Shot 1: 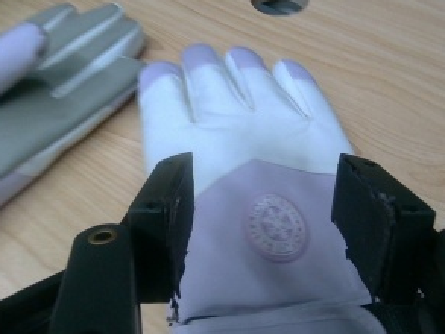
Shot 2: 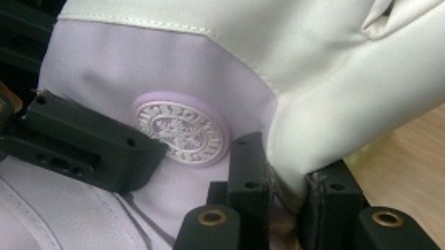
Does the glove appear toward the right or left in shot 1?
left
